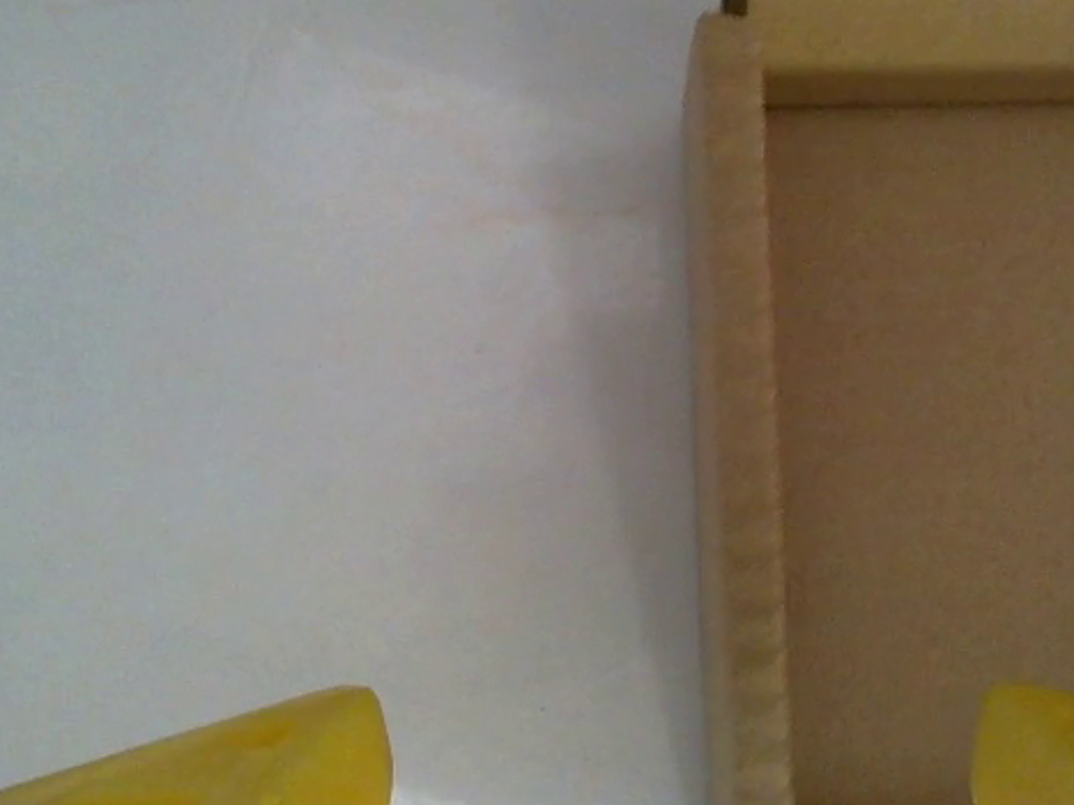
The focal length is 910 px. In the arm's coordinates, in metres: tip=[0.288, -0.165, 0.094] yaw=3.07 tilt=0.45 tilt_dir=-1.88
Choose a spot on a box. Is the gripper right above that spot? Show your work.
Box: pixel (1045, 125)
Going straight down, the gripper lands at: (634, 576)
Offset right in the picture ≈ 0.080 m
Offset up in the picture ≈ 0.084 m
Picture right, in the arm's axes = (cos(yaw), sin(yaw)) = (cos(3.07), sin(3.07)) = (-0.997, 0.072)
Picture up, in the arm's axes = (-sin(yaw), cos(yaw)) = (-0.072, -0.997)
Move = offset right × picture right + offset up × picture up = 0.080 × (-0.997, 0.072) + 0.084 × (-0.072, -0.997) = (-0.086, -0.078) m
New position = tip + move = (0.288, -0.165) + (-0.086, -0.078) = (0.202, -0.243) m
Distance to move = √((-0.086)² + (-0.078)²) = 0.116 m
Lined up (within 0.02 m)? 0.116 ≥ 0.02, so no
